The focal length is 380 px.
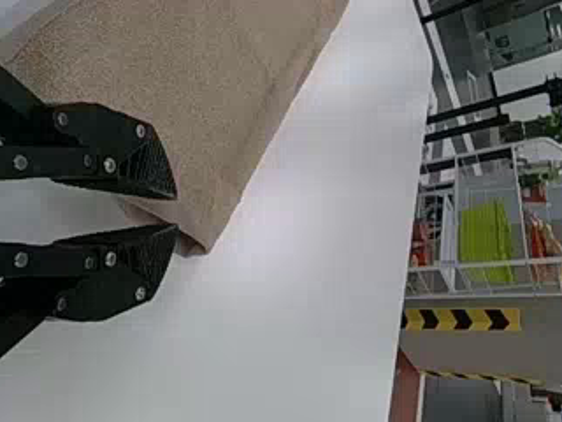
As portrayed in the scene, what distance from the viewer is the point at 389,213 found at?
0.619 m

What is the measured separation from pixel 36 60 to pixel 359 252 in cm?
40.6

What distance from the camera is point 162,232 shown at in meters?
0.182

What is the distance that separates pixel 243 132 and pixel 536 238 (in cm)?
158.8

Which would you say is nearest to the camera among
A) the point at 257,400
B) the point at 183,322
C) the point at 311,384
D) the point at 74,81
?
the point at 74,81

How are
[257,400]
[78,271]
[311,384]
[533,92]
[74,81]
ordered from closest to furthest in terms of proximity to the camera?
[78,271] → [74,81] → [257,400] → [311,384] → [533,92]

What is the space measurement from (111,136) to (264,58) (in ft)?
0.892

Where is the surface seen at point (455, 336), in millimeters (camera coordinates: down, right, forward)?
(781, 1086, 2296)

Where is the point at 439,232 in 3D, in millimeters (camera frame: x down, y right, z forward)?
(134, 971, 2268)

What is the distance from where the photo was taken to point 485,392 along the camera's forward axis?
453.7 cm

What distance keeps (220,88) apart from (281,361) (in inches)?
9.80

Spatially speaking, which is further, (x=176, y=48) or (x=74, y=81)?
(x=176, y=48)

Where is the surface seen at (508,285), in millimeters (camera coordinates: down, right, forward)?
(348, 1059, 1701)

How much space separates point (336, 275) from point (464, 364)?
8.404ft

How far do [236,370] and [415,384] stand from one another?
9.699 feet

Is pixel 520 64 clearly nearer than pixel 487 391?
No

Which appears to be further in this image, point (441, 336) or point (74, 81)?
point (441, 336)

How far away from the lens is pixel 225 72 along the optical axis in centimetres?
33.7

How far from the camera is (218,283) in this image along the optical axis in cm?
30.4

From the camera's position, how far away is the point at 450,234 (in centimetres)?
220.6

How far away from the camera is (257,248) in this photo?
0.347 meters

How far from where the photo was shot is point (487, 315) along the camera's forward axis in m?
2.072

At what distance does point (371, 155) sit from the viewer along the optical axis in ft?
1.953
